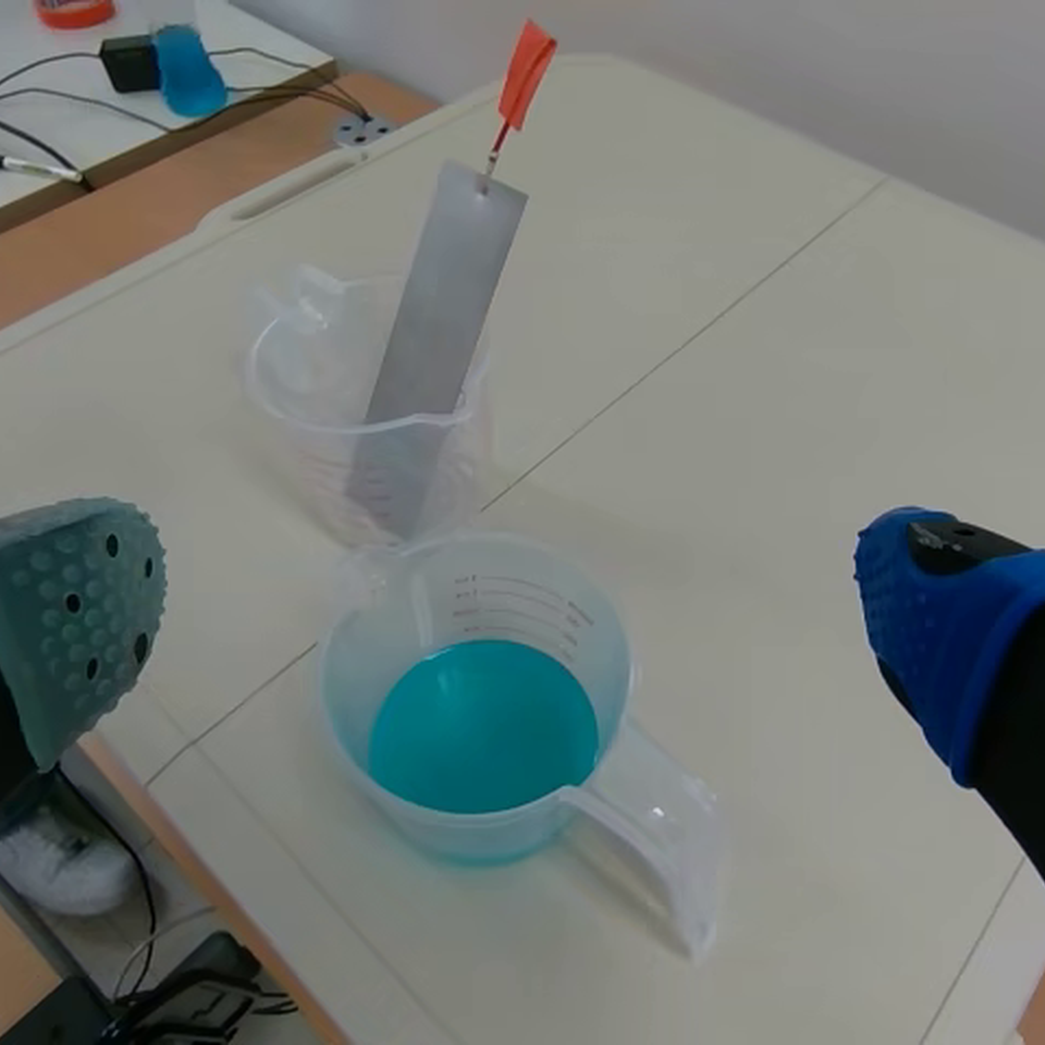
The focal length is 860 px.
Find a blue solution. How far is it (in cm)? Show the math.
Pixel: (192, 85)
Edges: (161, 83), (210, 59)
Apparent size = √((210 − 161)² + (83 − 59)²) = 55 px
Actual size ≈ 6.2 cm
Depth = focal length × actual size / apparent size = 860 × 6.2 / 55 = 96.9 cm
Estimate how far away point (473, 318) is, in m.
0.326
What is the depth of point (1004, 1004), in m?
0.273
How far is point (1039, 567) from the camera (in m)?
0.088
